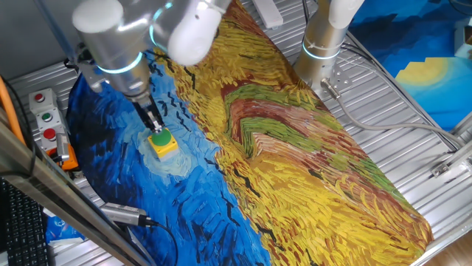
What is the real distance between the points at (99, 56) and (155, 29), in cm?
12.6
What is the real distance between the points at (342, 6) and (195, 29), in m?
0.475
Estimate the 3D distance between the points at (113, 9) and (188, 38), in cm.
14.3
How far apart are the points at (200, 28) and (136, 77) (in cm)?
20.7
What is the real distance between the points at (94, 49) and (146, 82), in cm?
14.8
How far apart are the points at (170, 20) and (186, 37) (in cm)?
5.0
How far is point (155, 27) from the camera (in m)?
0.667
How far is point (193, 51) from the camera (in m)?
0.662
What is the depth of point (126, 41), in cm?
67.0
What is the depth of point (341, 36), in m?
1.035
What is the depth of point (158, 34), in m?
0.664
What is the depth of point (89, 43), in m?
0.659
